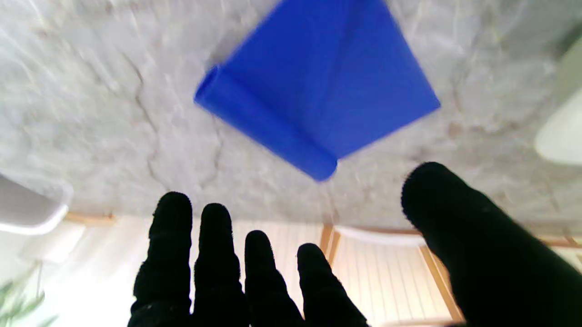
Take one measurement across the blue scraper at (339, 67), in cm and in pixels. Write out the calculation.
Physical size ≈ 9.7 cm
Endpoints: (240, 131), (399, 29)
Size in pixels = √((399 − 240)² + (131 − 29)²) = 189 px
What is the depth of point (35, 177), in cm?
30.2
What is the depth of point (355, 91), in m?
0.145
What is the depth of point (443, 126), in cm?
16.9
